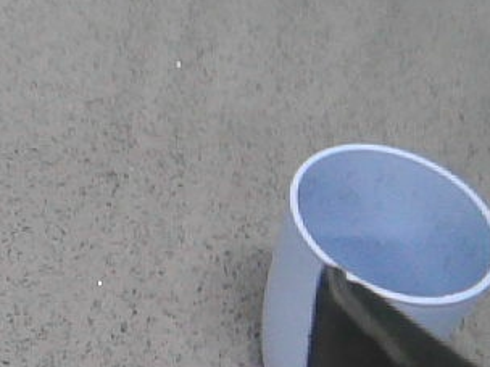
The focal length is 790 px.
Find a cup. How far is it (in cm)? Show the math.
Location: (376, 211)
Edges: (264, 301), (479, 198)
Span in the image = sqrt((479 - 264)^2 + (301 - 198)^2) = 238 px
Actual span: about 9.3 cm
Depth = focal length * actual span / span in the image = 790 * 9.3 / 238 = 30.9 cm
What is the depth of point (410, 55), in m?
0.57
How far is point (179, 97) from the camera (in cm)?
50.0
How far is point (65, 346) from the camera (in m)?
0.36
